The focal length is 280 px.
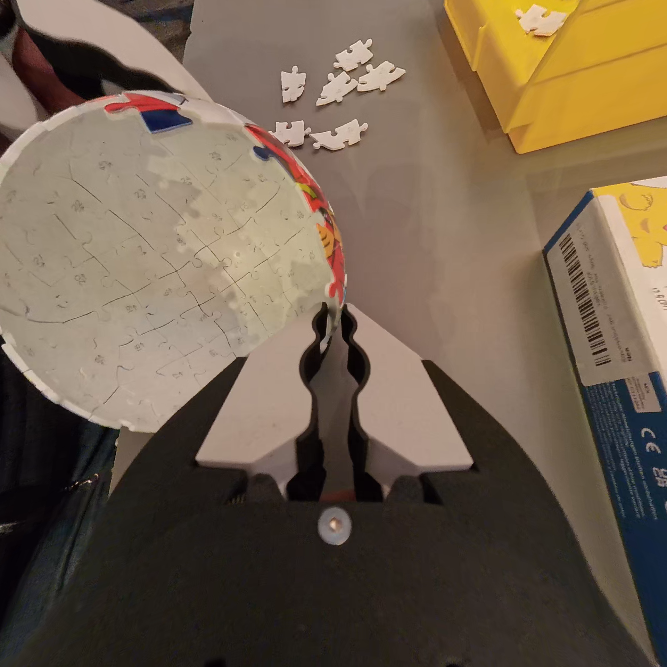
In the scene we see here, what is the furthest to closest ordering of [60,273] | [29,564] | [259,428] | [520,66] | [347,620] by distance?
[29,564] > [520,66] > [60,273] > [259,428] > [347,620]

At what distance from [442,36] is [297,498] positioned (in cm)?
37.5

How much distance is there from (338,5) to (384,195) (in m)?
0.254

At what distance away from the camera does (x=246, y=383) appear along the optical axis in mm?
85

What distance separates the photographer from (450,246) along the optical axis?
0.599 feet

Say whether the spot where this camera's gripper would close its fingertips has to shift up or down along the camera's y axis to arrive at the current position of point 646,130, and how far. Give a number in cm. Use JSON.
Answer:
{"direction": "up", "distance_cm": 11.3}

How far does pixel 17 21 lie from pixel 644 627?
0.374m

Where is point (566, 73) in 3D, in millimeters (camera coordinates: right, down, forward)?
(116, -130, 140)

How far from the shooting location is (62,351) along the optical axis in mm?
111

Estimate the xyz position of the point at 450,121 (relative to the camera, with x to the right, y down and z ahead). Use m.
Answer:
(0.089, -0.161, 0.213)

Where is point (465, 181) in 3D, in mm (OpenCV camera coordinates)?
(92, -106, 194)

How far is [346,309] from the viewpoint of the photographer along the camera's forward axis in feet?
0.414

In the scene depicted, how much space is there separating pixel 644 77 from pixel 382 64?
18.3 cm

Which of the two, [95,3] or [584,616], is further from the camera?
[95,3]

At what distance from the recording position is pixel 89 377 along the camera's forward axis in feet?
0.379

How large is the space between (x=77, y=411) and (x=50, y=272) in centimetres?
5.5

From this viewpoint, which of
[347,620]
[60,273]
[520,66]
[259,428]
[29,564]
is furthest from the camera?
[29,564]

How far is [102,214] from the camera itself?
115mm

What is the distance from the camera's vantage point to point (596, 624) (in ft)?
0.139

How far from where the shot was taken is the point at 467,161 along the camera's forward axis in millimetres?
199

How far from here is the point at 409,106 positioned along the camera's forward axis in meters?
0.226

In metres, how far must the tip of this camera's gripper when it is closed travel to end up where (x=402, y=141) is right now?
0.157

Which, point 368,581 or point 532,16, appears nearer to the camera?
point 368,581

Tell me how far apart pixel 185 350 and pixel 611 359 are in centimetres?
19.8

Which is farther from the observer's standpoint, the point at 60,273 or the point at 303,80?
the point at 303,80

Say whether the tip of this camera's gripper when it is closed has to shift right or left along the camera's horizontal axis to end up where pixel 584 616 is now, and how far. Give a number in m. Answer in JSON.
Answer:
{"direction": "right", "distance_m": 0.038}

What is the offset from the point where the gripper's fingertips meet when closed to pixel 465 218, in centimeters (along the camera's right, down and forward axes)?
(8.7, -6.2, 3.4)
